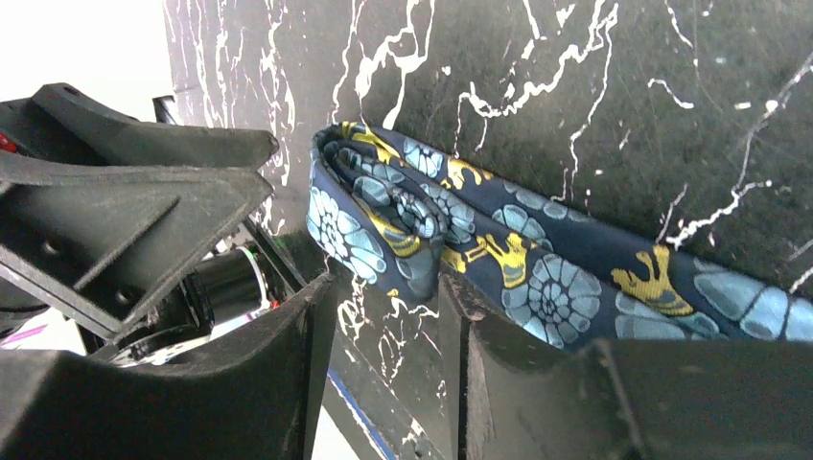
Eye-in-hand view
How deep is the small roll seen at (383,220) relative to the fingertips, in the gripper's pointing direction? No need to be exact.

3 cm

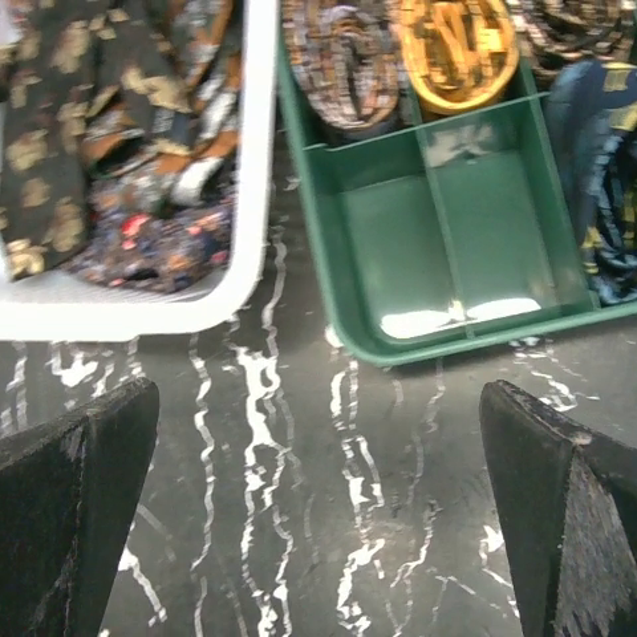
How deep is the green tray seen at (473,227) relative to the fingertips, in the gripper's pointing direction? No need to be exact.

19 cm

